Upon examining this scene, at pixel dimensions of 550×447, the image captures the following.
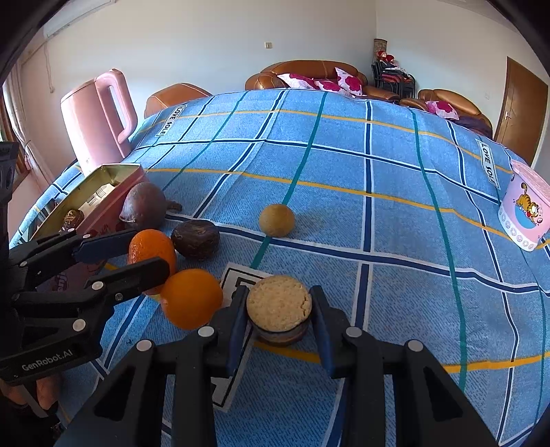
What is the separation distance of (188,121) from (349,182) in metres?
0.330

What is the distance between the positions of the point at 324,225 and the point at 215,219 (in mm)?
96

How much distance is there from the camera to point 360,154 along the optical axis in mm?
241

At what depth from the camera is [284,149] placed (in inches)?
10.09

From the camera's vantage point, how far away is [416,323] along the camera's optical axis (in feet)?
0.345

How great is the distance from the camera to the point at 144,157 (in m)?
0.311

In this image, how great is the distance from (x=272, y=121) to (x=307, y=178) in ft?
0.471

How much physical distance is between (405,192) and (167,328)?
24.7cm

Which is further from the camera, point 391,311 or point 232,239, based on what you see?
point 232,239

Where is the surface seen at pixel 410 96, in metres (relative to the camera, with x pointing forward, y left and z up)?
(2.512, -2.315, 2.442)

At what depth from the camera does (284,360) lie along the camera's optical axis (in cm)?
10.5

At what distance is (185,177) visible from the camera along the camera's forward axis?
0.243 meters

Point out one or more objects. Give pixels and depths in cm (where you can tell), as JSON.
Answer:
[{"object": "pink kettle", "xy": [96, 120]}, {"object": "pink cartoon cup", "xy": [526, 209]}, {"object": "round tan-topped cake", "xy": [279, 304], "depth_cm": 10.0}]

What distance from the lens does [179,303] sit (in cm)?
10.5

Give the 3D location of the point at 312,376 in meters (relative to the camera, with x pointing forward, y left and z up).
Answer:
(0.098, -0.019, -0.078)

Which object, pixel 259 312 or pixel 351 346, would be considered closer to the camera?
pixel 351 346

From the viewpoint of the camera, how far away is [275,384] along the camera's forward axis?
0.096m

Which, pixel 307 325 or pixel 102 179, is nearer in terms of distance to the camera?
pixel 307 325
